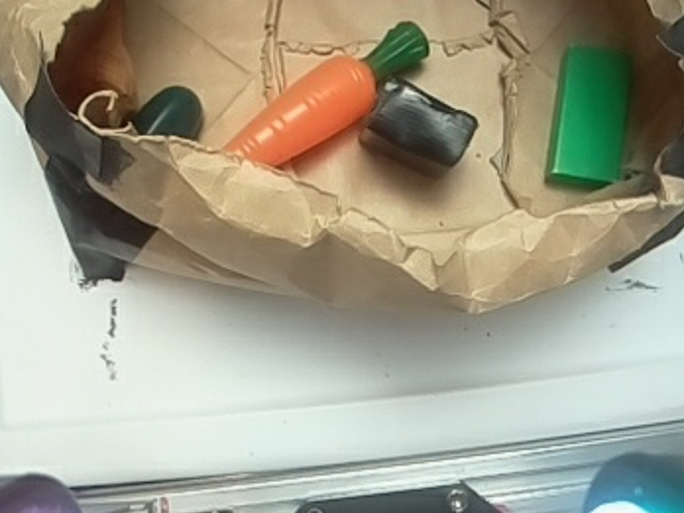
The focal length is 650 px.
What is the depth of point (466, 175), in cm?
29.3
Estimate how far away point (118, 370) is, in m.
0.293
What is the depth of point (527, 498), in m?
0.283
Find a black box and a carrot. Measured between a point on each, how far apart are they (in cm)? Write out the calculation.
Black box: at (419, 122), depth ≈ 25.4 cm
Carrot: at (309, 109), depth ≈ 27.6 cm
Difference across the image ≈ 4.5 cm
Depth difference = 27.6 − 25.4 = 2.2 cm
Distance = √(difference across the image² + depth difference²) = √(4.5² + 2.2²) = 5.0 cm
